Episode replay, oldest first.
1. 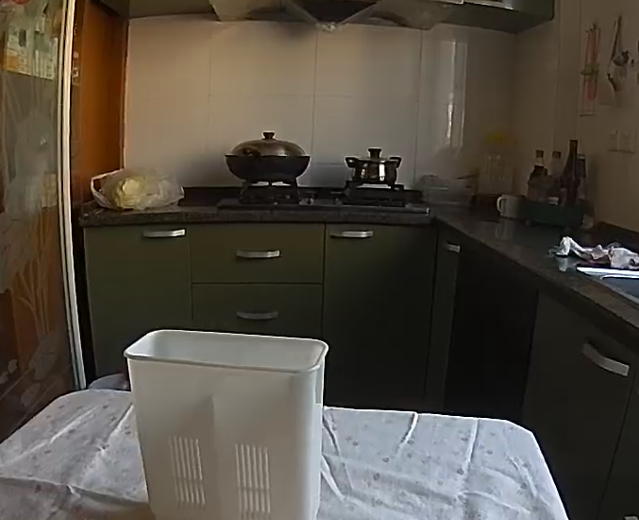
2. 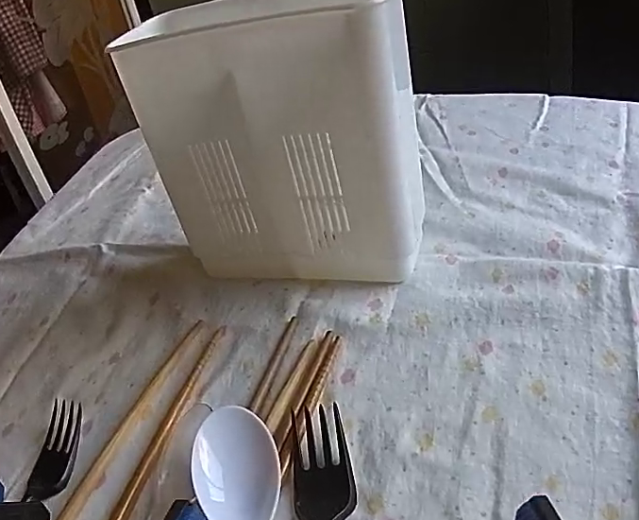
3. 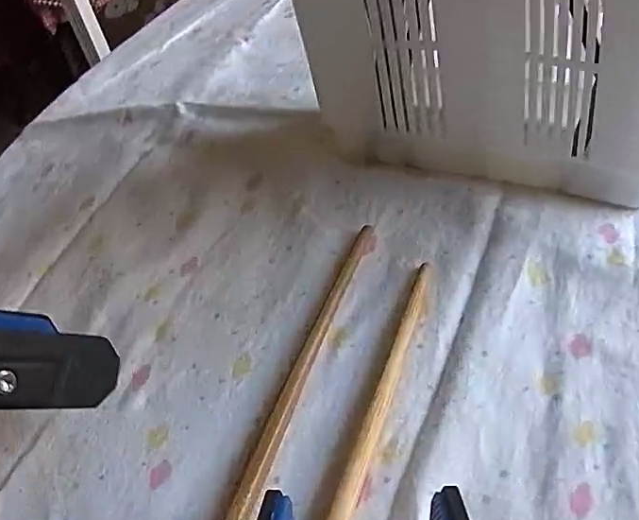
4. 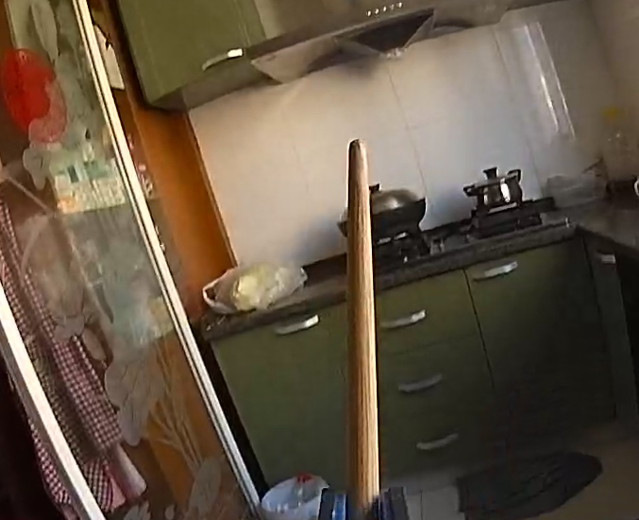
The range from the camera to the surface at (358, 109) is 2.29 m.
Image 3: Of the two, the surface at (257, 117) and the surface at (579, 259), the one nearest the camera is the surface at (579, 259).
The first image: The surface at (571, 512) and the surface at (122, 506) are 0.83 m apart.
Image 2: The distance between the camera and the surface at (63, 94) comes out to 1.34 m.
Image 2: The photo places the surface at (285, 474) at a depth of 0.24 m.
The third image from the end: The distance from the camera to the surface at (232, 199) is 0.31 m.
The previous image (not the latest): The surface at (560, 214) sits 0.20 m from the camera.
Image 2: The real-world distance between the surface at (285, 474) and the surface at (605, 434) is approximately 0.14 m.
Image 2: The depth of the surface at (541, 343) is 0.27 m.
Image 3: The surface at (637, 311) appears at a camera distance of 0.17 m.
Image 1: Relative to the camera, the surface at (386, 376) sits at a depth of 2.17 m.
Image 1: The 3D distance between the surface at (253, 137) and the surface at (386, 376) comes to 1.16 m.
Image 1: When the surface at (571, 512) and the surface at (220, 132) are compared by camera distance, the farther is the surface at (220, 132).
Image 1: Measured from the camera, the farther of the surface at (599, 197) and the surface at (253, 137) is the surface at (253, 137).
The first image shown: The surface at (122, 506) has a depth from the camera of 0.46 m.
